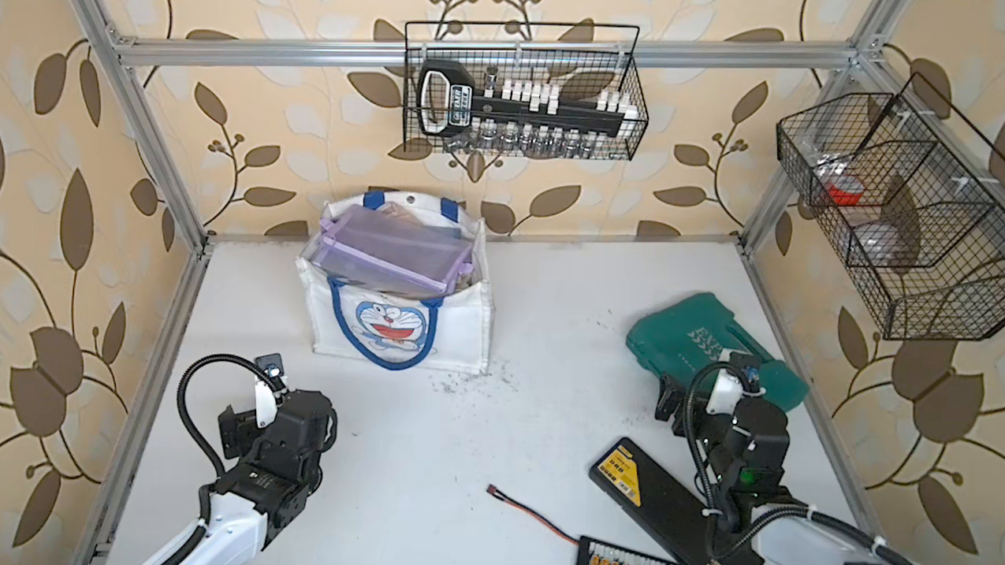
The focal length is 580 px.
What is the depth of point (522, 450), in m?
0.936
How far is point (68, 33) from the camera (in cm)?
88.1
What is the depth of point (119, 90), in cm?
97.2
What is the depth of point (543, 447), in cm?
94.5
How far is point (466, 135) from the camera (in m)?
0.894
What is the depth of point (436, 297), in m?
0.849
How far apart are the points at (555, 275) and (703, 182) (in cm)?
34.2
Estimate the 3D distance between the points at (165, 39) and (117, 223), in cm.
32.0
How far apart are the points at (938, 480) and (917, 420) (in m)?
0.086
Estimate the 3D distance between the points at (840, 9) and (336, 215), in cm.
85.4
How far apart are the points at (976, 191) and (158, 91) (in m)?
1.205
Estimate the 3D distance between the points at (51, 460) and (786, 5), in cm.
128.5
